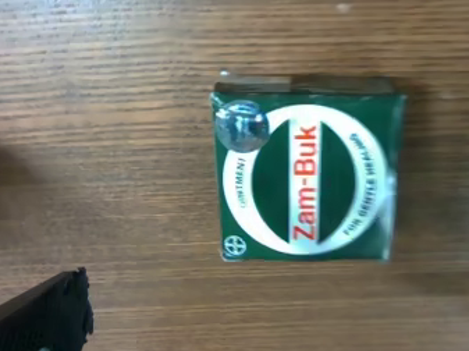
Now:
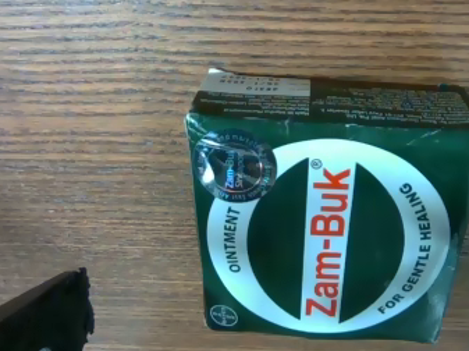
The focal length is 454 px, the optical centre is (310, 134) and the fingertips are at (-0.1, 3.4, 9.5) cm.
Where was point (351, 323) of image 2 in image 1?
[325, 245]
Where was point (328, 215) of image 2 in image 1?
[304, 159]
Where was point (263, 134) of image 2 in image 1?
[260, 103]
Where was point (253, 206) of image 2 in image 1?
[255, 155]
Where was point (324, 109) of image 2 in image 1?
[299, 88]
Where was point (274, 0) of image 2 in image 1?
[263, 25]
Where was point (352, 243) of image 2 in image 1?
[322, 179]
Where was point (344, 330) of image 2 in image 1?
[321, 251]
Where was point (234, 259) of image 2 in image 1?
[242, 197]
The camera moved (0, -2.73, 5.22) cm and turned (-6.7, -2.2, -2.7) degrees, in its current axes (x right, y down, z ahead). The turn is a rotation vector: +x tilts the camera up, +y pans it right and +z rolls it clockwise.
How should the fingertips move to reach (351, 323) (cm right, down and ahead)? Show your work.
In image 1: (325, 245)
Lens distortion: small
Corrected for the turn = (325, 245) rotated by (6.7, 2.2, 2.7) degrees = (338, 191)
Disparity in y = 191 - 323 = -132 px
Pixels from centre = 191 - 134 = 57 px
Depth = (focal length * move down - pixels from centre * move ahead) / disparity = (454 * (-2.73) - 57 * 5.22) / (-132) = (-1239.42 - 297.54) / (-132) = -1536.96 / (-132) = 11.6 cm
Right of the camera = (x - centre x) * depth / focal length = (351 - 310) * 11.6 / 454 = 1.0 cm
Down from the camera = (y - centre y) * depth / focal length = (323 - 134) * 11.6 / 454 = 4.8 cm
From the fingertips = (right, down, depth) - fingertips = (1.0, 4.8, 11.6) - (-0.1, 3.4, 9.5) = (1.1, 1.4, 2.1) cm
Would the fingertips close on that exact spot? no
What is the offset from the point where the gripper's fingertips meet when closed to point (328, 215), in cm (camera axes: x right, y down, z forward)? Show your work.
In image 1: (304, 159)
Lens distortion: small
Corrected for the turn = (304, 159) rotated by (6.7, 2.2, 2.7) degrees = (322, 106)
Disparity in y = 106 - 215 = -109 px
Pixels from centre = 106 - 134 = -28 px
Depth = (focal length * move down - pixels from centre * move ahead) / disparity = (454 * (-2.73) - (-28) * 5.22) / (-109) = (-1239.42 - (-146.16)) / (-109) = -1093.26 / (-109) = 10.0 cm
Right of the camera = (x - centre x) * depth / focal length = (328 - 310) * 10.0 / 454 = 0.4 cm
Down from the camera = (y - centre y) * depth / focal length = (215 - 134) * 10.0 / 454 = 1.8 cm
From the fingertips = (right, down, depth) - fingertips = (0.4, 1.8, 10.0) - (-0.1, 3.4, 9.5) = (0.5, -1.6, 0.5) cm
Would the fingertips close on that exact spot? maybe
